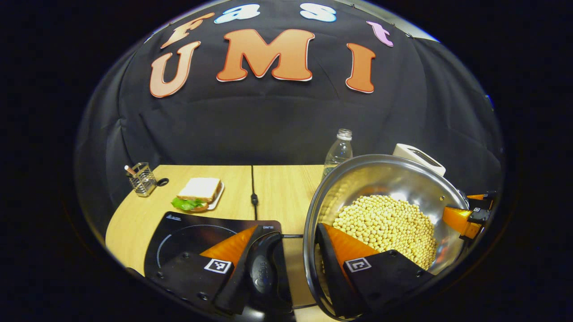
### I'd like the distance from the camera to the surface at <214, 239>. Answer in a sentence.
The z-distance from the camera to the surface at <214, 239> is 20.8 cm.

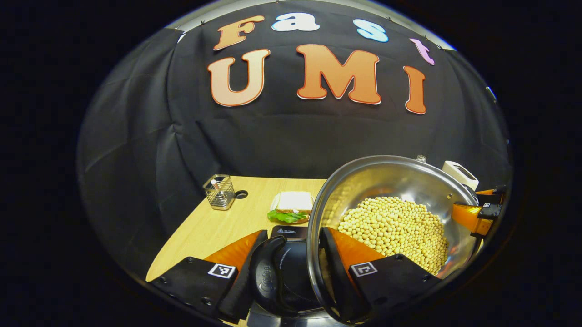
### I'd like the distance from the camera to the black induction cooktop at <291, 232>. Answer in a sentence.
The z-distance from the camera to the black induction cooktop at <291, 232> is 31.5 cm.

